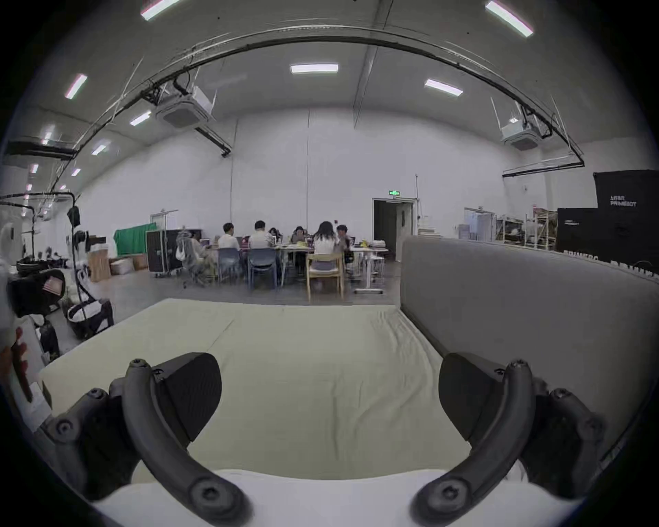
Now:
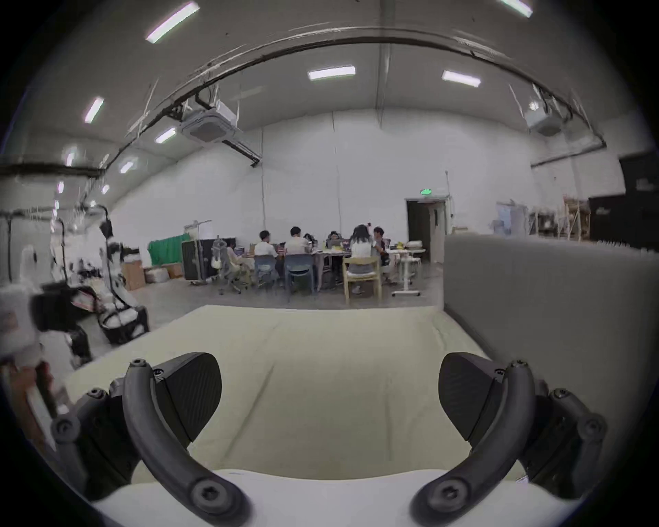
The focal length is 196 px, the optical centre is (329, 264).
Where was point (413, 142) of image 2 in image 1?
[386, 143]
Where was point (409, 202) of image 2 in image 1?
[377, 201]
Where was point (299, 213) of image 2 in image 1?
[266, 207]
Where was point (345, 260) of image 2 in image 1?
[308, 256]
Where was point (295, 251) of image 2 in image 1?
[259, 245]
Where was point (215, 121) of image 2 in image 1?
[190, 107]
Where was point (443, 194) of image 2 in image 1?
[411, 196]
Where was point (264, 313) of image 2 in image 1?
[222, 307]
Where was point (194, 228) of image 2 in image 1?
[161, 218]
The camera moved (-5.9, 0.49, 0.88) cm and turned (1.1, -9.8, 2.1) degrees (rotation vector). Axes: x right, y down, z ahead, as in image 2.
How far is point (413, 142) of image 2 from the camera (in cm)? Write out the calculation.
In image 1: (386, 143)
Lens distortion: too large to triangulate
Depth by eye ≈ 538.6 cm
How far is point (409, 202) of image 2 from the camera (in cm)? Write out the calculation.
In image 1: (377, 201)
Lens distortion: too large to triangulate
Depth by eye ≈ 593.5 cm
